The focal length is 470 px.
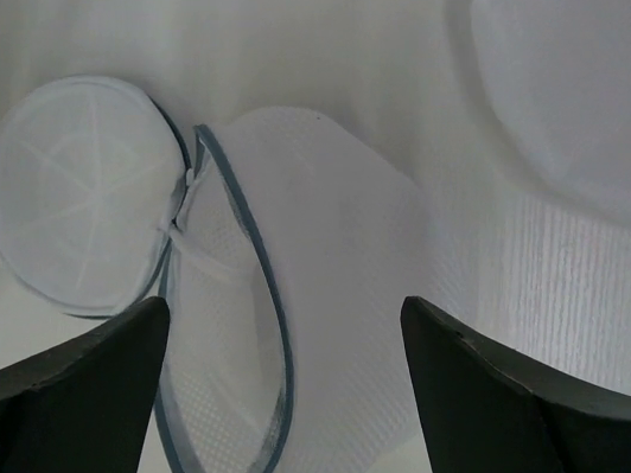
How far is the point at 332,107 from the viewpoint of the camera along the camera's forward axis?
27.4cm

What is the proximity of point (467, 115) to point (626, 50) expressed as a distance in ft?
0.244

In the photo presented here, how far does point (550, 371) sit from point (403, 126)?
19.5 cm

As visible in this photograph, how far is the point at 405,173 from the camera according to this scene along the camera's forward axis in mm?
266

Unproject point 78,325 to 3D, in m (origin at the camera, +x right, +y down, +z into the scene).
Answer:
(-0.174, 0.065, 0.332)

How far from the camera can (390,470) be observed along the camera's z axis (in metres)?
0.281

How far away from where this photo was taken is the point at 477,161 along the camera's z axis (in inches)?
10.08

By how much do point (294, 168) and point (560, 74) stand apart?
134 millimetres

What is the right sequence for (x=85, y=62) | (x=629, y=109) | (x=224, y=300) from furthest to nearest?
(x=85, y=62) → (x=224, y=300) → (x=629, y=109)

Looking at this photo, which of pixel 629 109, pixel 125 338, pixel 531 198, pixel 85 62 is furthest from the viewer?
pixel 85 62

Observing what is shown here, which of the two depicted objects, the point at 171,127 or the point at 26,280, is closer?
the point at 171,127

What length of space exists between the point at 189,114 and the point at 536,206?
213mm

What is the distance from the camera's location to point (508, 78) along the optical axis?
0.214m

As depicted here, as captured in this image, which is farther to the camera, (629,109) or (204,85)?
(204,85)

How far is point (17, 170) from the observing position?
1.101ft

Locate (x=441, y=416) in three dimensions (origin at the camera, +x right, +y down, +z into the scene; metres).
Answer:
(0.030, 0.043, 0.112)

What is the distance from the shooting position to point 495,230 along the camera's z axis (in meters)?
0.256

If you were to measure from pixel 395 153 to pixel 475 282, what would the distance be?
0.278 feet

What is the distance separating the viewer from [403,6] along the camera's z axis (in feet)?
0.852

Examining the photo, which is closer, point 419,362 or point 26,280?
point 419,362

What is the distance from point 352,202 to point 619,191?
0.122m

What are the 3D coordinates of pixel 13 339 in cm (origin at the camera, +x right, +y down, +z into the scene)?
(-23.6, 8.1, 34.9)

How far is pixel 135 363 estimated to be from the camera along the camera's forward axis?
4.52 inches
